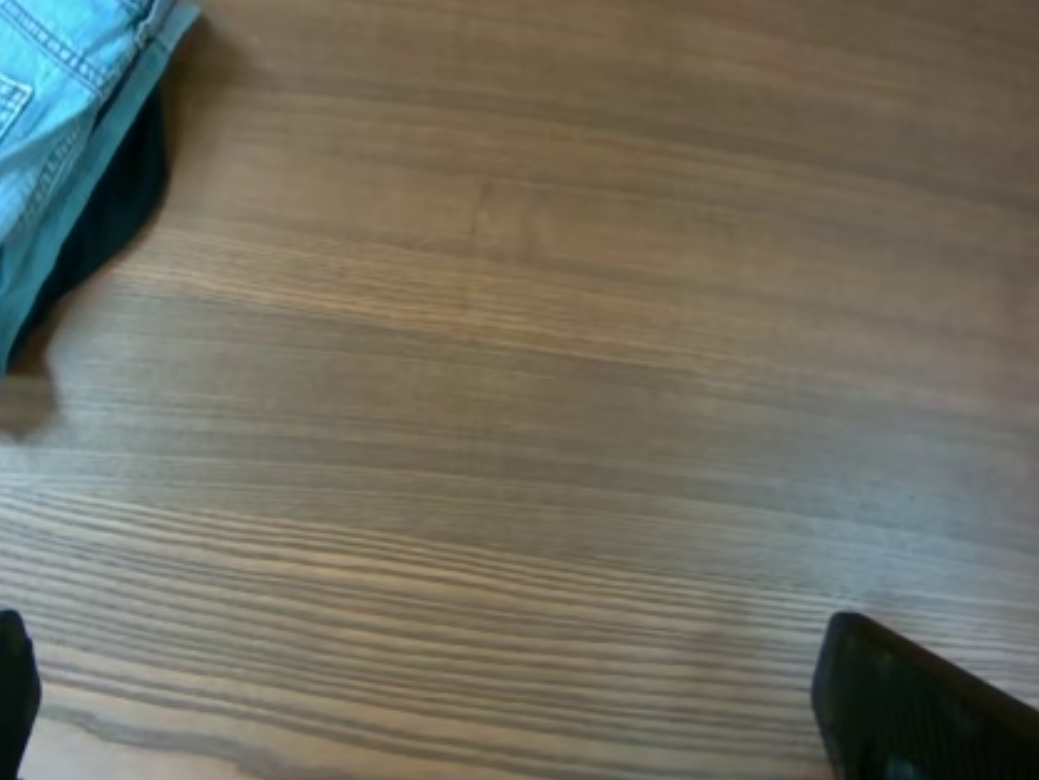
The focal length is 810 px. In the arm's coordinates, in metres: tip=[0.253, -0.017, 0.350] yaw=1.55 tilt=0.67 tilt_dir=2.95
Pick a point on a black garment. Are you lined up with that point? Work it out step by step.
Black garment: pixel (128, 188)
Spot straight below the gripper: (342, 561)
Offset right in the image ~ -0.127 m
Offset up in the image ~ 0.205 m
Image right, in the arm's axes = (cos(yaw), sin(yaw)) = (cos(1.55), sin(1.55)) = (0.021, 1.000)
Image up, in the arm's axes = (-sin(yaw), cos(yaw)) = (-1.000, 0.021)
Move = offset right * image right + offset up * image up = -0.127 * (0.021, 1.000) + 0.205 * (-1.000, 0.021) = (-0.208, -0.123) m
Goal = tip + move = (0.253, -0.017) + (-0.208, -0.123) = (0.045, -0.140) m
Length of the move = sqrt((-0.208)**2 + (-0.123)**2) = 0.242 m
Lined up (within 0.02 m)? 0.242 >= 0.02, so no
